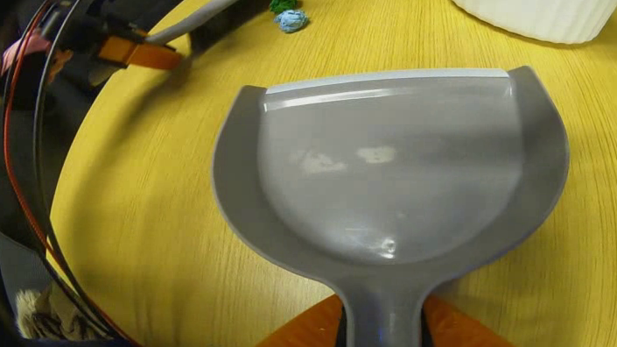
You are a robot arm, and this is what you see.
So how far away from us is pixel x=375, y=343 in this picture? around 3.8 inches
If I'm looking through this camera, how far away is the dustpan at x=390, y=164? around 6.6 inches
In this picture, how far from the camera is pixel x=515, y=329? around 3.7 inches
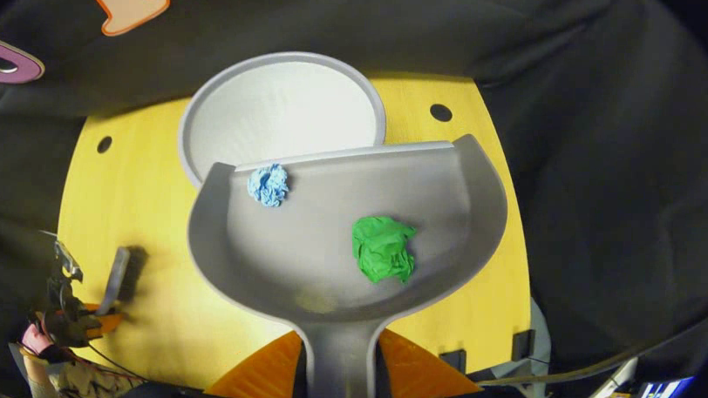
So how far away from us is pixel x=368, y=99 in this picture? around 12.2 inches
If I'm looking through this camera, how far away is the white garbage bin at x=281, y=111? around 13.1 inches
In this picture, how far from the camera is the dustpan at x=339, y=242? around 6.5 inches
